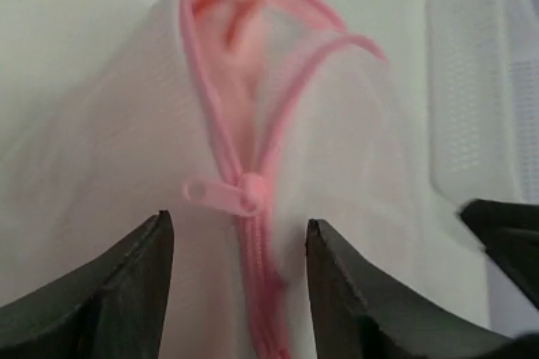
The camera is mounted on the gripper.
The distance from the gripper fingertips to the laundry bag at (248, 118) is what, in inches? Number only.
1.6

